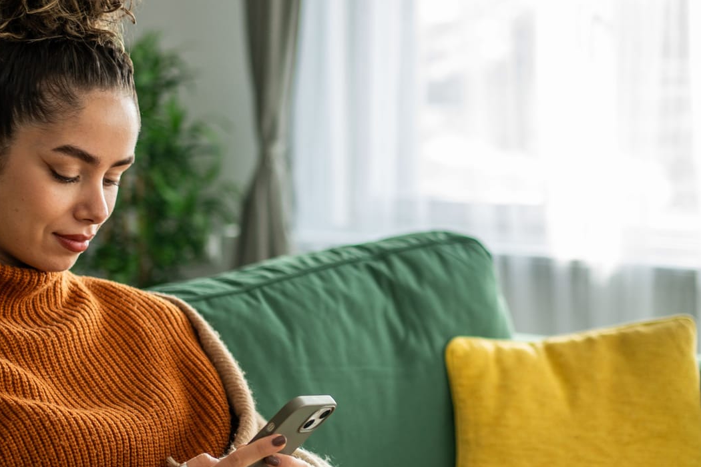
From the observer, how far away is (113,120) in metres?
1.39

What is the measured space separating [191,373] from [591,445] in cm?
76

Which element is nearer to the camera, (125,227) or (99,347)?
(99,347)

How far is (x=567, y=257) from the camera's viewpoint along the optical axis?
315 centimetres

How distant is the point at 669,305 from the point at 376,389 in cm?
134

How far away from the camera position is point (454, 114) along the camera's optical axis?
335 cm

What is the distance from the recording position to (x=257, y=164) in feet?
12.2

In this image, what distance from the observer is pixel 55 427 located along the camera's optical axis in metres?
1.31

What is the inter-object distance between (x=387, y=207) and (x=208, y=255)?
26.3 inches

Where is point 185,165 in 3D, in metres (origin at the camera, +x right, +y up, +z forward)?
(-0.49, 0.21, 3.67)

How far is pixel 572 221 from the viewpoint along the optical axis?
3138 millimetres

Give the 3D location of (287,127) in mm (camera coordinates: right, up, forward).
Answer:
(-192, 325, 3715)

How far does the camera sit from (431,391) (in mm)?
2000

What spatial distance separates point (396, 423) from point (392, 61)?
1.73 metres

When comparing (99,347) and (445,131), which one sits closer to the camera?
(99,347)

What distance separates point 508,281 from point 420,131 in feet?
1.65

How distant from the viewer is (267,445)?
1275mm

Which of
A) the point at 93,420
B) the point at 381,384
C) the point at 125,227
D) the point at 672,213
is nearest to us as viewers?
the point at 93,420

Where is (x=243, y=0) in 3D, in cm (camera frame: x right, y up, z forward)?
(-34, 73, 382)

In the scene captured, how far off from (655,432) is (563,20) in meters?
1.43

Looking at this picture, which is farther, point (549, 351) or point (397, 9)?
point (397, 9)

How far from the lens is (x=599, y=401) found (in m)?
2.02

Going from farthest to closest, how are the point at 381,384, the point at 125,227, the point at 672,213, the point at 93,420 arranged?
1. the point at 125,227
2. the point at 672,213
3. the point at 381,384
4. the point at 93,420
